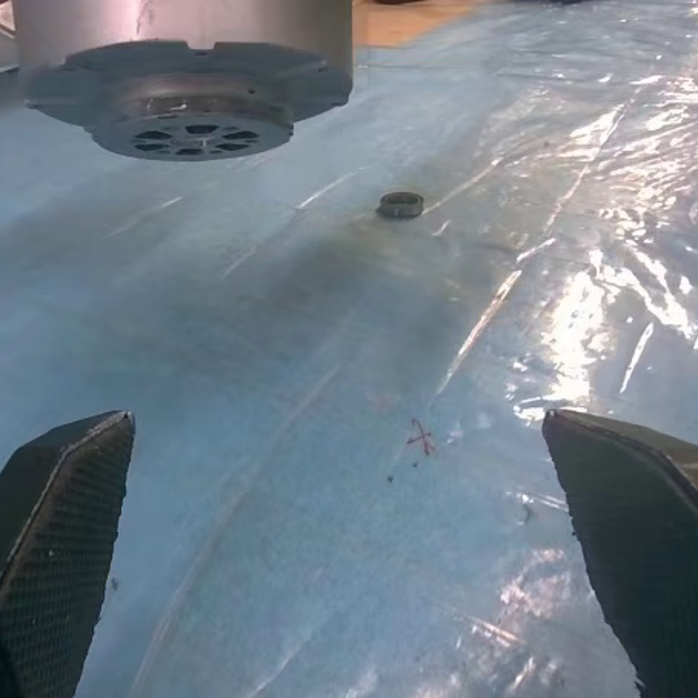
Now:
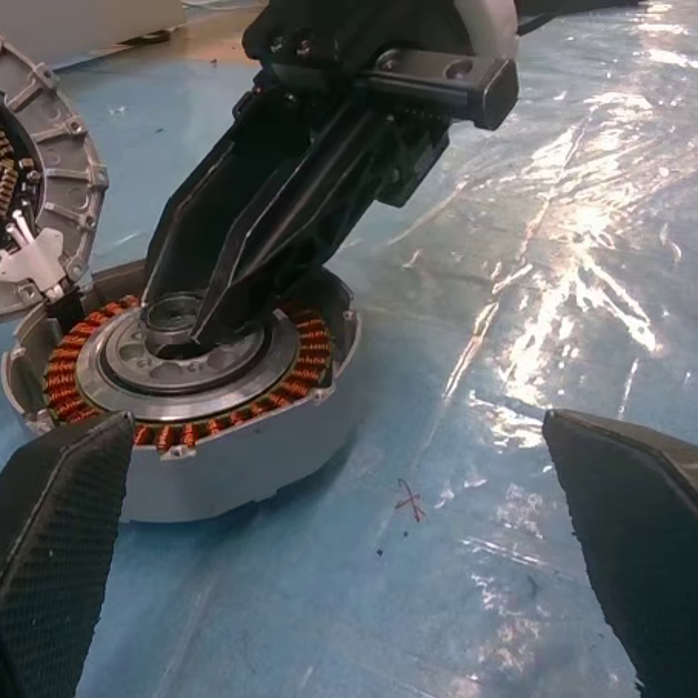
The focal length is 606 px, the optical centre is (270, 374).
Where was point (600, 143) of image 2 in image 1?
[640, 124]
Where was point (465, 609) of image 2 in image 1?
[465, 528]
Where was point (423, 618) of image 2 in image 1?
[425, 534]
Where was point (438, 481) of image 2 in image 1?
[449, 422]
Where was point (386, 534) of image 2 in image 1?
[397, 464]
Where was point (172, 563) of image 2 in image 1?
[203, 479]
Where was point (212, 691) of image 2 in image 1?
[233, 582]
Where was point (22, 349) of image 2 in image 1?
moved
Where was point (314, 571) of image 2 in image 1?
[329, 491]
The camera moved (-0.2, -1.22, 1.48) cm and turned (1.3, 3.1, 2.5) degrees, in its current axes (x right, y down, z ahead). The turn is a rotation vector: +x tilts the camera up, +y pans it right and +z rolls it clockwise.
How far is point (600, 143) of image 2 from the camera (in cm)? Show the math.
Match in image 1: (640, 124)
Lens distortion: too large to triangulate
Depth by eye ≈ 34.8 cm
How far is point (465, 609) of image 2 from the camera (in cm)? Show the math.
Match in image 1: (465, 528)
Lens distortion: small
Without the rotation = (465, 528) rotated by (-1.3, -3.1, -2.5) degrees = (437, 532)
Parallax in y = 532 − 609 = -77 px
Pixels from centre = 532 − 374 = 158 px
Depth = (focal length × move down − pixels from centre × move ahead) / parallax = (606 × (-1.22) − 158 × 1.48) / (-77) = (-739.32 − 233.84) / (-77) = -973.16 / (-77) = 12.6 cm
